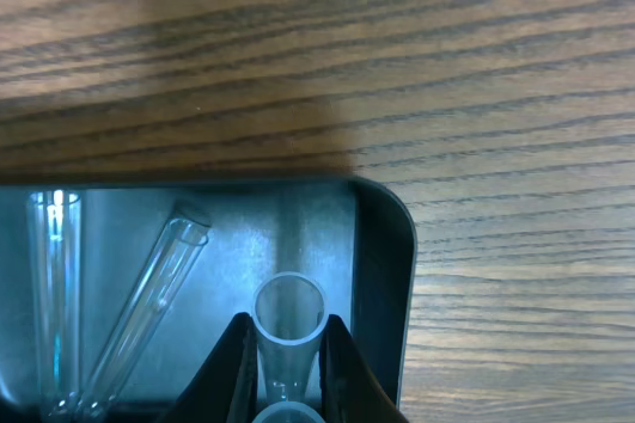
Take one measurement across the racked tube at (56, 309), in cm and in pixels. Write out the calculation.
Actual size ≈ 1.9 cm
Endpoints: (35, 309), (79, 309)
Apparent size = 79 − 35 = 44 px
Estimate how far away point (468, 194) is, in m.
0.153
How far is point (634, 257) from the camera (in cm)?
16.3
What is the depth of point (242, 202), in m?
0.151
